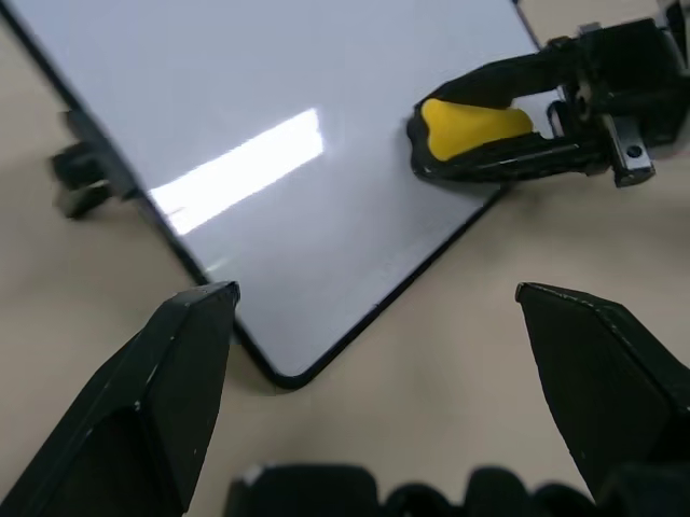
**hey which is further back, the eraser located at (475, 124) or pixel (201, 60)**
The eraser located at (475, 124)

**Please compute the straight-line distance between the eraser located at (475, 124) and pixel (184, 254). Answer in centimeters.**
14.5 cm

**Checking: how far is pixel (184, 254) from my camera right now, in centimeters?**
15.2 cm

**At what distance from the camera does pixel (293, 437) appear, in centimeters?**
16.0 cm

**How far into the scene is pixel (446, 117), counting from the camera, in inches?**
8.0 in

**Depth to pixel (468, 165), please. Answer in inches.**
7.7 in

